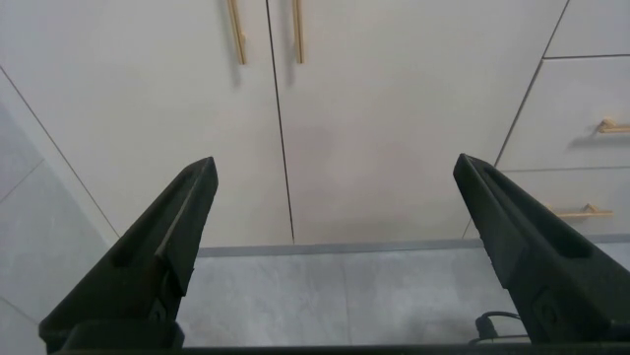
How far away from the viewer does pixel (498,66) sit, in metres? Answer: 0.455 metres
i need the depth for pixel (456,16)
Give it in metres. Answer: 0.408 metres
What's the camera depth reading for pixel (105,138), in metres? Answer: 0.518 metres
